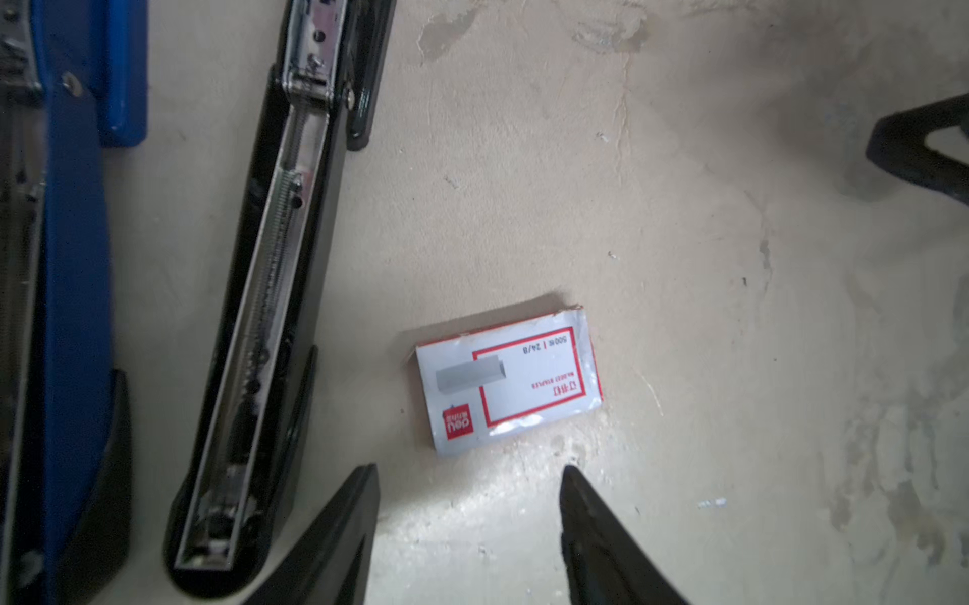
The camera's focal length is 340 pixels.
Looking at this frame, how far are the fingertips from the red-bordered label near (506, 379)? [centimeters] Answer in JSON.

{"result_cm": 4.4}

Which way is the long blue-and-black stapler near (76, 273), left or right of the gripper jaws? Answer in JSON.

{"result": "left"}

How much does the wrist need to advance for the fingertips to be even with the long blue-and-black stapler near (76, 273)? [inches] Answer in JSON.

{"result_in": 1.2}

